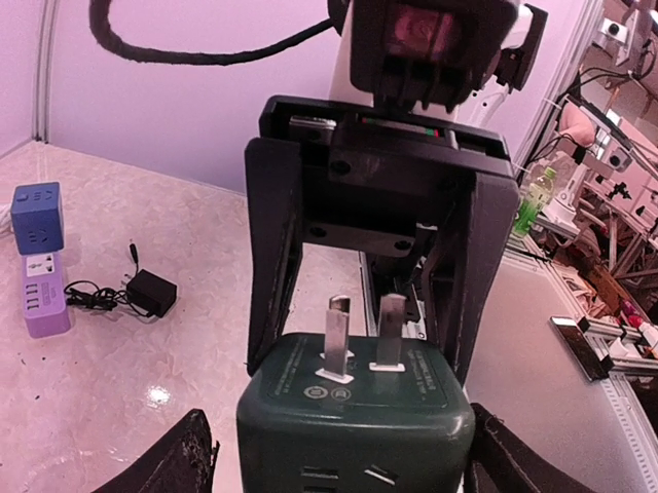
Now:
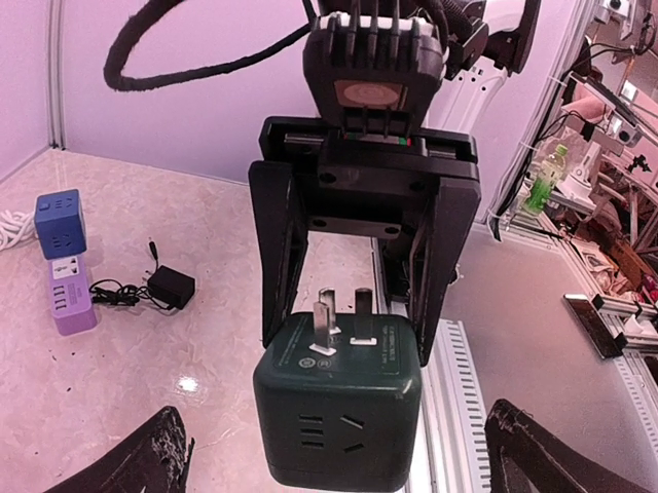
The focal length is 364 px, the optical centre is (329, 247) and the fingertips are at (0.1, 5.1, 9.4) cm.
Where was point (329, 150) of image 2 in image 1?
[346, 132]
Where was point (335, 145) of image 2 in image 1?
[353, 128]
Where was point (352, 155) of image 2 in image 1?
[373, 140]
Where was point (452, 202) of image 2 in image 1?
[491, 202]
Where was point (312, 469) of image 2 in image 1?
out of view
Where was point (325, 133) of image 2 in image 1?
[340, 115]
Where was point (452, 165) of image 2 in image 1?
[487, 162]
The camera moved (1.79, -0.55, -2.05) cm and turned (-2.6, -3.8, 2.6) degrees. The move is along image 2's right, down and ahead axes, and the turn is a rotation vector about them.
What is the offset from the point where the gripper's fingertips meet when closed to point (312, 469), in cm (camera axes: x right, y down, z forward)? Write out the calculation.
Match in image 1: out of view, so can't triangulate
Depth by eye: about 11.5 cm
Right of the camera: about -0.7 cm
Down from the camera: about 8.1 cm
Offset = (right, down, depth) - fingertips = (-0.7, 8.1, 11.5) - (0.1, 5.1, 9.4) = (-0.8, 3.0, 2.1) cm
Is that point where the fingertips would close? no
